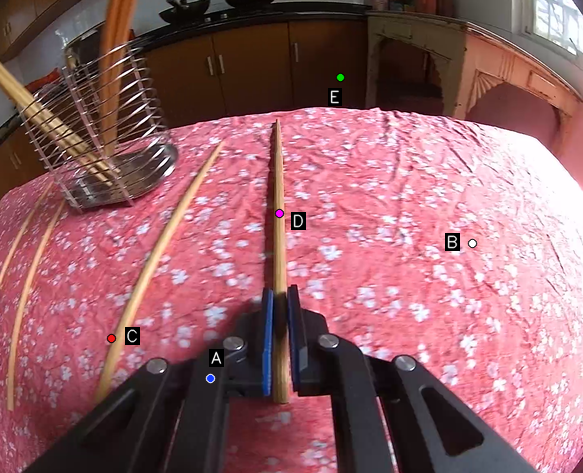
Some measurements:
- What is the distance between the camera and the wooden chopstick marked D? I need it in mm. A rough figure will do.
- Approximately 165 mm.
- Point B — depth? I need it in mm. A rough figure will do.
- Approximately 145 mm.
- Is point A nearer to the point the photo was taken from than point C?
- Yes.
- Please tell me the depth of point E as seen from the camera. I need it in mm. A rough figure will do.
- Approximately 1095 mm.
